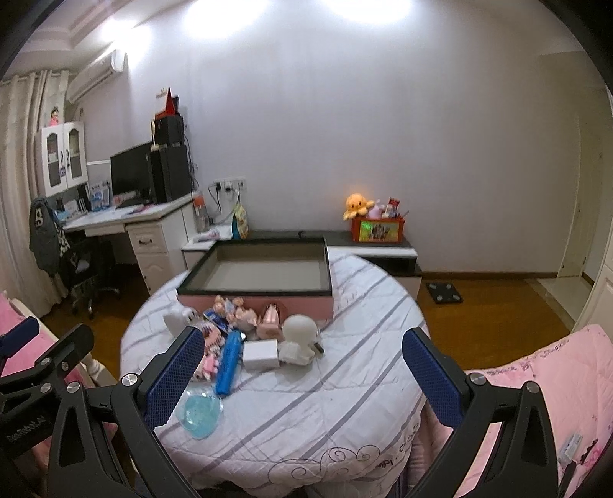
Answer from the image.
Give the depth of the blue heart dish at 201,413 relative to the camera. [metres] 0.231 m.
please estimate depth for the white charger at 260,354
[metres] 0.309 m.
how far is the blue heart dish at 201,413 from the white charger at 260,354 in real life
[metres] 0.119 m.
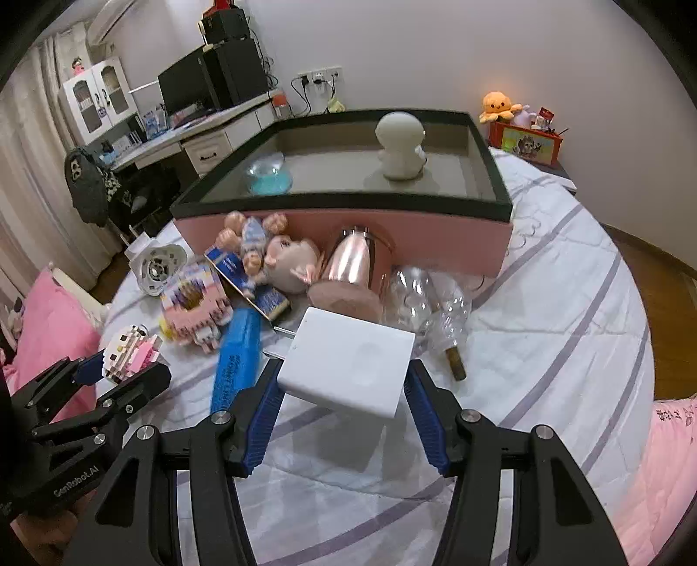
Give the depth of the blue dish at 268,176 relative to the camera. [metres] 0.278 m.
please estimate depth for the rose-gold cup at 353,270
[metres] 0.146 m.
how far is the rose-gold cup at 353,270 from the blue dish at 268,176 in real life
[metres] 0.203 m.
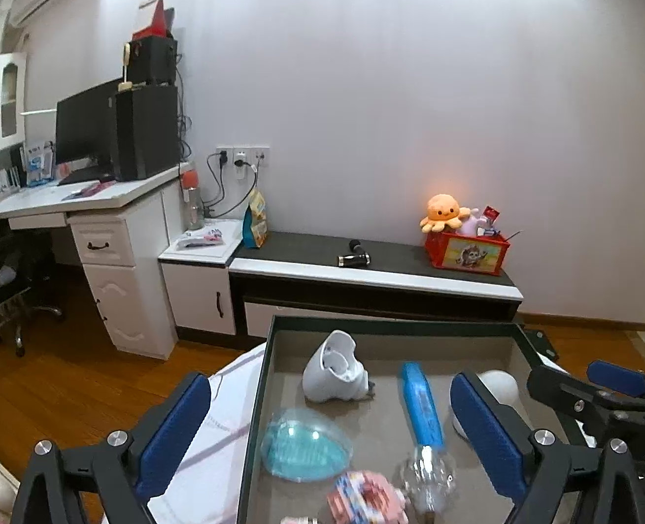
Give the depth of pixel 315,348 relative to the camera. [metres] 0.306 m.
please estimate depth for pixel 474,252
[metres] 1.152 m.
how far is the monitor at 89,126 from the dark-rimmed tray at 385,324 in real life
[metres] 1.577 m.
